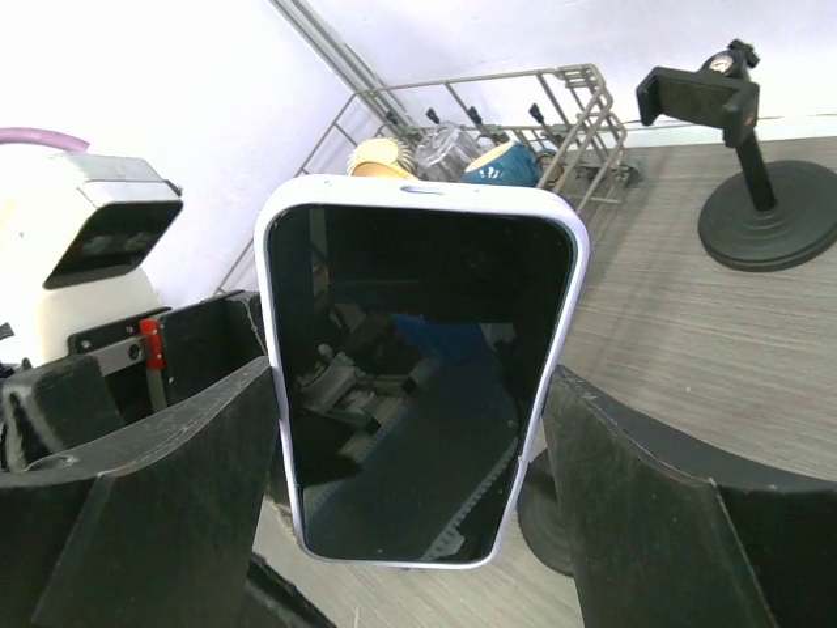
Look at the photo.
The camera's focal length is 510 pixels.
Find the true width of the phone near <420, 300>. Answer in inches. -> 3
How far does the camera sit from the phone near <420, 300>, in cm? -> 12
